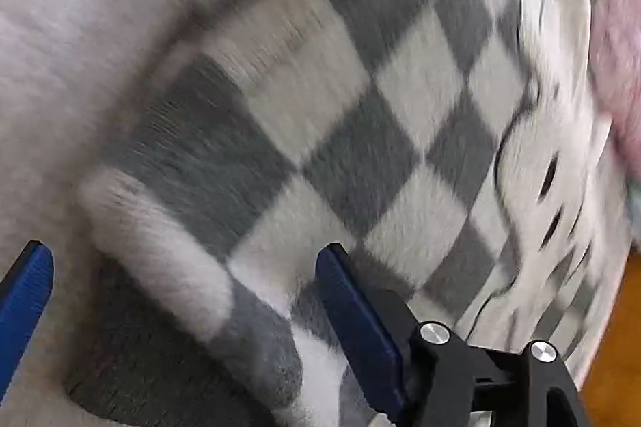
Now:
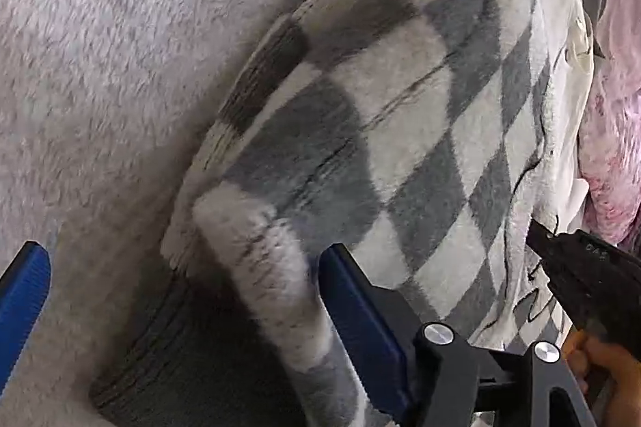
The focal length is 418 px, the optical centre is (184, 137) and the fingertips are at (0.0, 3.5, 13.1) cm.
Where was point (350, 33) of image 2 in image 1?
[231, 3]
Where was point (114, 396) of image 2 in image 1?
[78, 382]
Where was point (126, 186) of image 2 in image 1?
[59, 184]
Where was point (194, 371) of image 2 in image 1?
[155, 356]
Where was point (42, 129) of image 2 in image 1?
out of view
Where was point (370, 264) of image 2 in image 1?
[296, 234]
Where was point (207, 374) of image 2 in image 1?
[170, 359]
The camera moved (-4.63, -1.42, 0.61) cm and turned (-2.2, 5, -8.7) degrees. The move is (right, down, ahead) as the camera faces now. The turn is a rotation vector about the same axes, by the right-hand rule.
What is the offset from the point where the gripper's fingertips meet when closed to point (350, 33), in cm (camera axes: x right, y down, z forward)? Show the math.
Same point in image 1: (231, 3)
Lens distortion: too large to triangulate
Depth by eye ≈ 13.9 cm
Right of the camera ≈ 6.0 cm
Down from the camera ≈ -3.8 cm
From the fingertips = (right, down, depth) - fingertips = (6.0, -3.8, 13.9) - (0.0, 3.5, 13.1) = (6.0, -7.3, 0.8) cm
Would closing now pinch that exact spot? no
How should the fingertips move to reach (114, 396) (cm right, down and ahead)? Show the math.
Same point in image 1: (78, 382)
Lens distortion: too large to triangulate
Depth by eye ≈ 15.3 cm
Right of the camera ≈ -3.0 cm
Down from the camera ≈ 11.2 cm
From the fingertips = (right, down, depth) - fingertips = (-3.0, 11.2, 15.3) - (0.0, 3.5, 13.1) = (-3.0, 7.7, 2.2) cm
Would closing now pinch that exact spot? no
